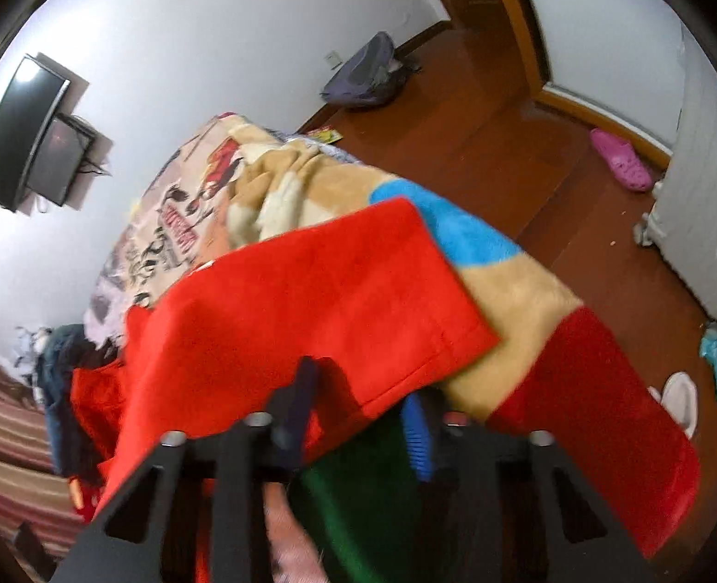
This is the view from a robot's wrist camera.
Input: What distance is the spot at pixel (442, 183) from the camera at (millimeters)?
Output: Approximately 809mm.
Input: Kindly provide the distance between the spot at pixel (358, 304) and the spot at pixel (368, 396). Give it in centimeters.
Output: 3.9cm or so.
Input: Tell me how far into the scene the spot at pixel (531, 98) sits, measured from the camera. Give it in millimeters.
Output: 664mm or so.
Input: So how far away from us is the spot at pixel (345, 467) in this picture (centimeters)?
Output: 9.1cm.
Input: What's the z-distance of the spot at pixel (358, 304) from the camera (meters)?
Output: Close to 0.119m.
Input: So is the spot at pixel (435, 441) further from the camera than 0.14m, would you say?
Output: No
